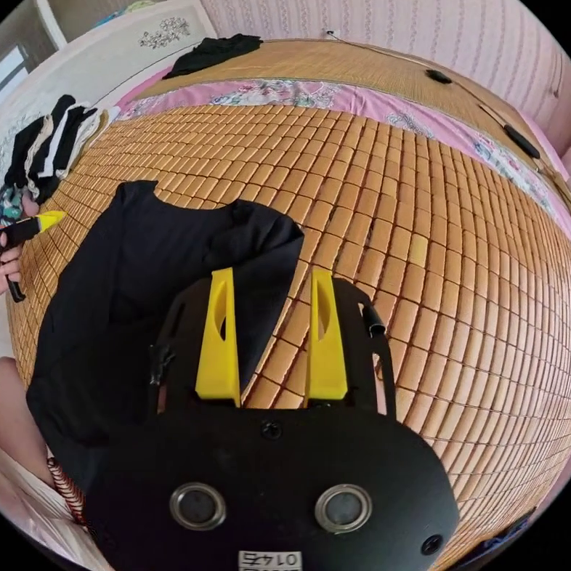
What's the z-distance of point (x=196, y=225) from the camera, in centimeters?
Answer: About 23.1 cm from the camera.
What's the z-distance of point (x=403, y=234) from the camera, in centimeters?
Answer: About 19.8 cm from the camera.
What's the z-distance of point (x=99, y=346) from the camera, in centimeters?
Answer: About 17.5 cm from the camera.
